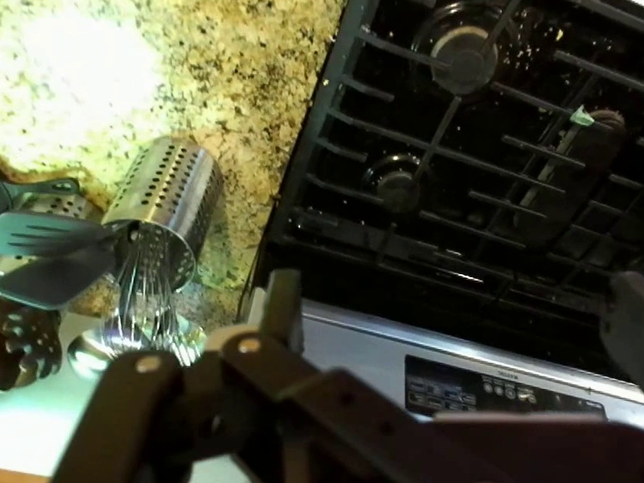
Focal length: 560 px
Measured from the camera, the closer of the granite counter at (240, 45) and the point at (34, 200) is the granite counter at (240, 45).
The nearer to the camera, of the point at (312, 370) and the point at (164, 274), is the point at (312, 370).
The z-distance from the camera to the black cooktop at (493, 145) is 73.2 centimeters.
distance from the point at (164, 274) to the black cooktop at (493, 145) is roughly 45.0 centimeters
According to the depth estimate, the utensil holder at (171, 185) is 69.3 centimeters from the camera.
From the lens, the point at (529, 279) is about 87.5 centimeters away.
